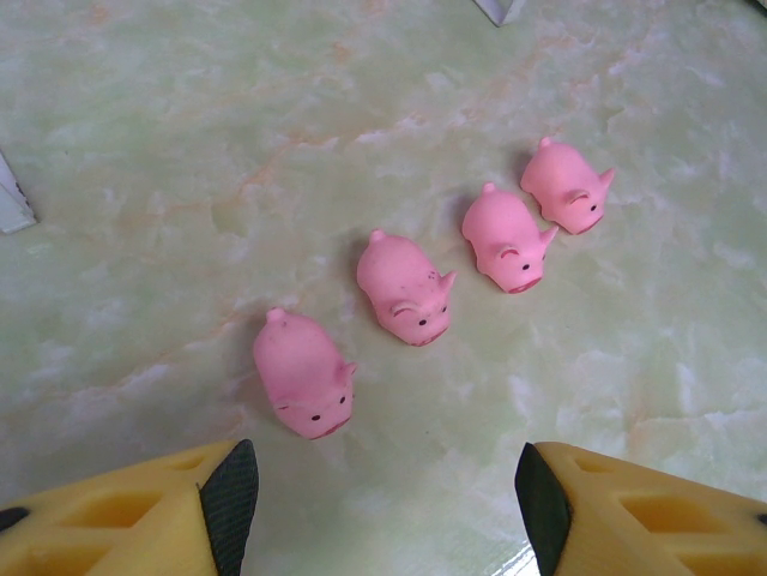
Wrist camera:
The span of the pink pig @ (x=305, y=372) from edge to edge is 1.2 inches.
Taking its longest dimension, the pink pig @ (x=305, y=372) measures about 1.8 inches.
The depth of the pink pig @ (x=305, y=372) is 6.5 inches.
